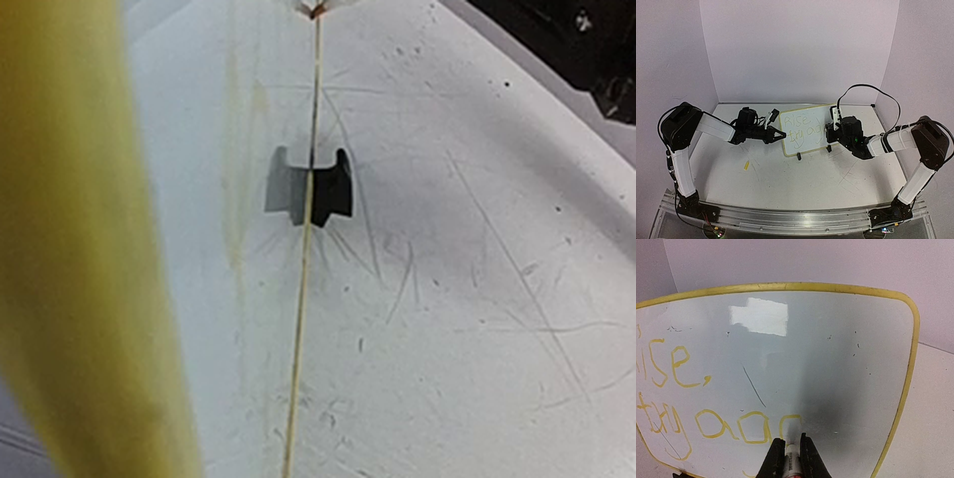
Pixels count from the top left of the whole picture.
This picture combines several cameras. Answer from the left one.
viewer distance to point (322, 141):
364 mm
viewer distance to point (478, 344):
336 mm
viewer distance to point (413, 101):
452 mm
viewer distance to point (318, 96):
392 mm
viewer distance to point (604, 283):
455 mm
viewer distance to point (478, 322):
347 mm
